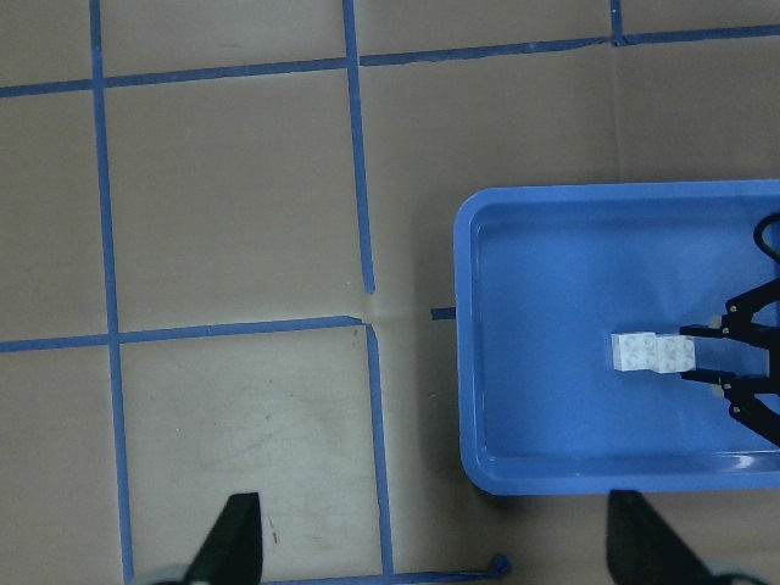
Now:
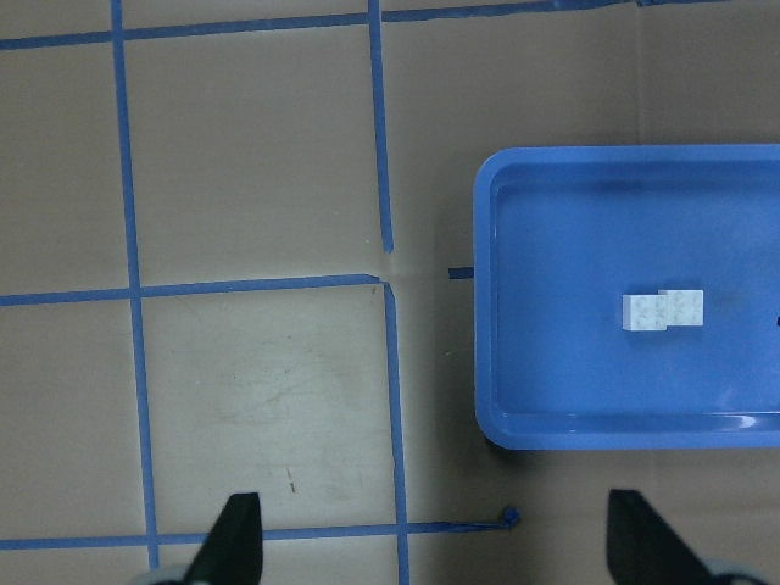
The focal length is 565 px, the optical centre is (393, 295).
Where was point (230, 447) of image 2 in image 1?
[211, 497]
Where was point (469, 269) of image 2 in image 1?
[452, 310]
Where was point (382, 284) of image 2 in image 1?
[364, 326]
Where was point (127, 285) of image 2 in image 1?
[105, 331]
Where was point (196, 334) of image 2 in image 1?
[176, 380]
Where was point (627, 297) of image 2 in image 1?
[615, 337]
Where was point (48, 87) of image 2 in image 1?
[29, 134]
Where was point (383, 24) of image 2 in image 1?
[361, 69]
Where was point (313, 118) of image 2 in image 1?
[293, 161]
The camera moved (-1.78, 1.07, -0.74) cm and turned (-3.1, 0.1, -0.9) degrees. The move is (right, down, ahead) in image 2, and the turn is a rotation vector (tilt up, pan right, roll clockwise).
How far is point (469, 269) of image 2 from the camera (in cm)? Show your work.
Match in image 1: (452, 310)
Lens distortion: small
Without the rotation = (452, 310) rotated by (3.1, -0.1, 0.9) degrees = (451, 280)
Parallax in x = 451 - 469 = -18 px
Pixels from centre = 451 - 393 = 58 px
Depth = (focal length * move right - pixels from centre * move ahead) / parallax = (565 * (-1.78) - 58 * (-0.74)) / (-18) = (-1005.7 - (-42.92)) / (-18) = -962.78 / (-18) = 53.5 cm
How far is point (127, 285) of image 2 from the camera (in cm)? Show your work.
Match in image 1: (105, 331)
Lens distortion: small
Without the rotation = (105, 331) rotated by (3.1, -0.1, 0.9) degrees = (104, 296)
Parallax in x = 104 - 127 = -23 px
Pixels from centre = 104 - 393 = -289 px
Depth = (focal length * move right - pixels from centre * move ahead) / parallax = (565 * (-1.78) - (-289) * (-0.74)) / (-23) = (-1005.7 - 213.86) / (-23) = -1219.56 / (-23) = 53.0 cm
